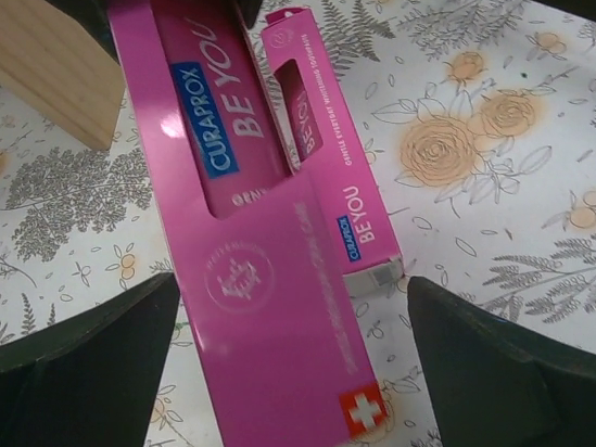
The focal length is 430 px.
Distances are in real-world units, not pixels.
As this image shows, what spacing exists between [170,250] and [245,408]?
3.8 centimetres

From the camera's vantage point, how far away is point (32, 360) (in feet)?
0.243

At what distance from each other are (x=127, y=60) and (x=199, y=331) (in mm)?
69

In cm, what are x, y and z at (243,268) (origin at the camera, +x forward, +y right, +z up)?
(9.5, -1.2, -1.0)

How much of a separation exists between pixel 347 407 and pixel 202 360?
0.107ft

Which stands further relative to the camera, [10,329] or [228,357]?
[10,329]

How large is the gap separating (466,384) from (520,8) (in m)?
0.241

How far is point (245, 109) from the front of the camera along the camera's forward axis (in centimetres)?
11.3

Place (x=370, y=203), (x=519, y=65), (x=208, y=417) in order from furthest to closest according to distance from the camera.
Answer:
(x=519, y=65) > (x=208, y=417) > (x=370, y=203)

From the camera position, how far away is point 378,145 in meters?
0.245

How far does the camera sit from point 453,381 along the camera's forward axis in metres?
0.107

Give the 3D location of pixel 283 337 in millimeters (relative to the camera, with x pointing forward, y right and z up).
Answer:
(92, -3, -25)

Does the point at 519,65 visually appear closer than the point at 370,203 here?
No

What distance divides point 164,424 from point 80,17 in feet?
0.647

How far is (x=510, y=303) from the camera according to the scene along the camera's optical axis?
198mm

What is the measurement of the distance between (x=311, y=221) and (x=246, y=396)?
0.134 feet

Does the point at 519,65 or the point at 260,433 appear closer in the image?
the point at 260,433

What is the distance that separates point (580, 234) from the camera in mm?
200

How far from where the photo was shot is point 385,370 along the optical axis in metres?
0.203

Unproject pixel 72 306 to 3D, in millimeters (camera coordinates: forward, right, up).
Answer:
(265, -143, -52)

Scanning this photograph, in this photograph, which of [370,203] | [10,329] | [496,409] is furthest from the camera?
[10,329]

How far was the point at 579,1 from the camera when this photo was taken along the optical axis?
20.5 centimetres

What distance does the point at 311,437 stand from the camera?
0.291 feet
